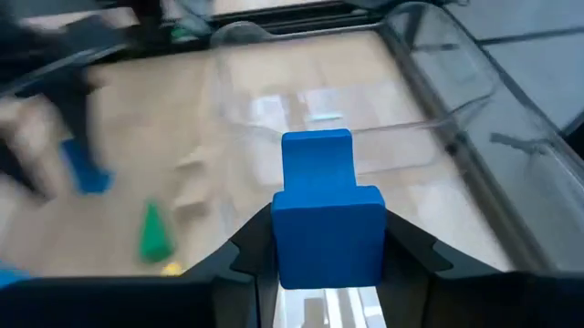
> If the green block near [157, 249] and the blue block near [327, 210] were swept leftward together in the camera's view, which of the green block near [157, 249] or the blue block near [327, 210] would be at the back, liable to be bumped from behind?
The blue block
> The green block near [157, 249] is not as close as the blue block near [327, 210] to which side edge of the photo, right or left?
Right
> If the green block near [157, 249] were perfectly sharp in this shot, would any blur on the blue block near [327, 210] come from it being behind the focus or in front of the focus?
In front of the focus
> In a nearest-first ordering of the blue block near [327, 210] and the green block near [157, 249] by distance from the camera, would placing the green block near [157, 249] first be wrong or correct?
Wrong
